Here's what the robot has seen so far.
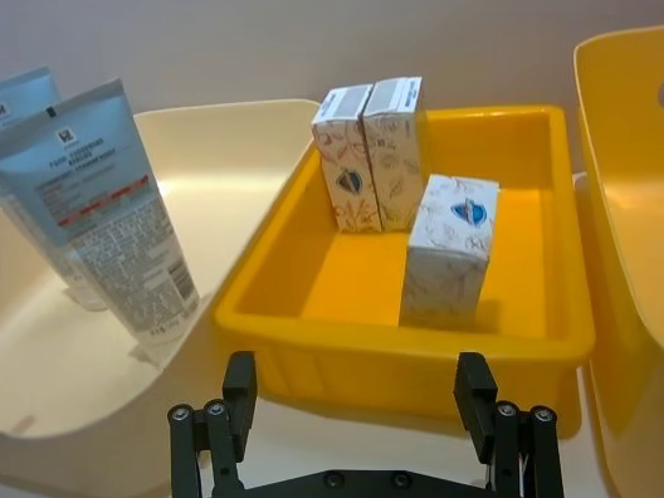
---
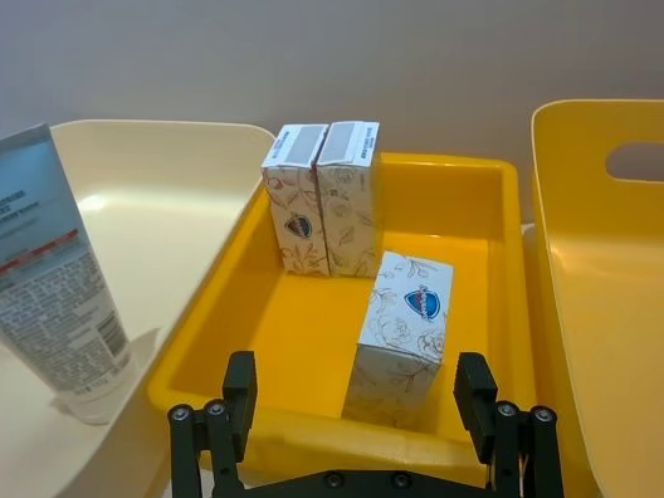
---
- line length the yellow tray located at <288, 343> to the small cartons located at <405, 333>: 147 millimeters
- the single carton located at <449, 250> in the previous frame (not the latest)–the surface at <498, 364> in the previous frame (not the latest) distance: 51 millimeters
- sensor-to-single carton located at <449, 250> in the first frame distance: 212 millimeters
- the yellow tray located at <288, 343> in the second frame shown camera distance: 338 millimeters
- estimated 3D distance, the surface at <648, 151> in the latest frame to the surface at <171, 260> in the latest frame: 374 millimeters
